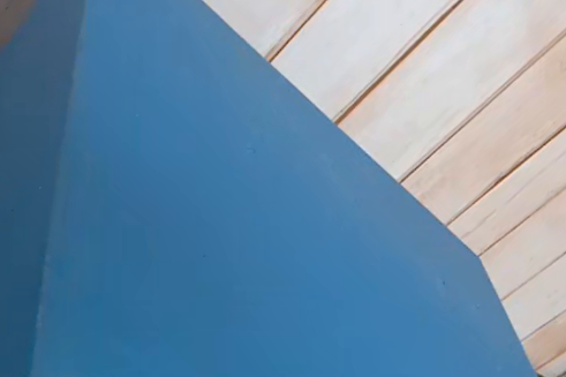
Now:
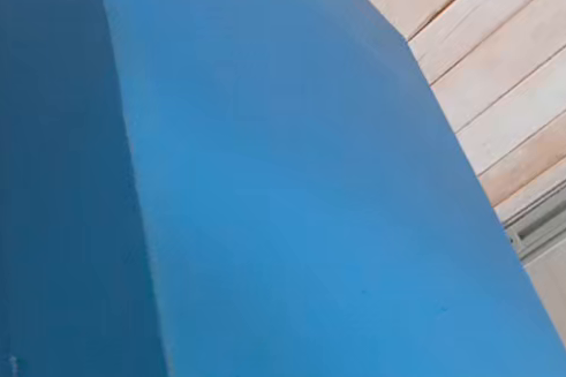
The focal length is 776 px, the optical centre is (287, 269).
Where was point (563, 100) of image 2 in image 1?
out of view
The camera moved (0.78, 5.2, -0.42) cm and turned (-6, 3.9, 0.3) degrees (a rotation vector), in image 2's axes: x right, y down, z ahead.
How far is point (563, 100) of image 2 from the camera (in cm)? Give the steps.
Same point in image 1: out of view, so can't triangulate
Estimated depth ≈ 66.5 cm
